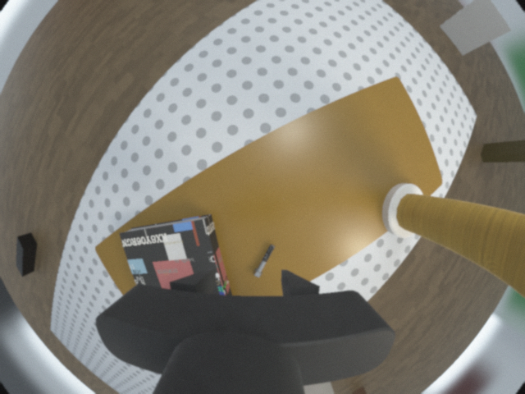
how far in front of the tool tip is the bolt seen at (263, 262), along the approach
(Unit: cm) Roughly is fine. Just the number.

11

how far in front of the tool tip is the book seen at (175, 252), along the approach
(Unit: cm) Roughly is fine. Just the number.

9

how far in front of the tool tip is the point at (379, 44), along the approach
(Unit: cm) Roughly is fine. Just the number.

11

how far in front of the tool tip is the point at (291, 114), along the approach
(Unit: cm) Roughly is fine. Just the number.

11

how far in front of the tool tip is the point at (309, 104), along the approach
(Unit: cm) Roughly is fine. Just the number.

11

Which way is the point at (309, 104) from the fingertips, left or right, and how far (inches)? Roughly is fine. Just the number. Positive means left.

-3

